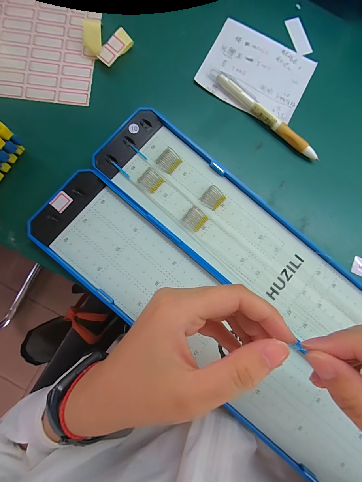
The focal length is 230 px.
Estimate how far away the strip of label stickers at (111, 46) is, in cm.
24.4
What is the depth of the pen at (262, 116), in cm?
25.0
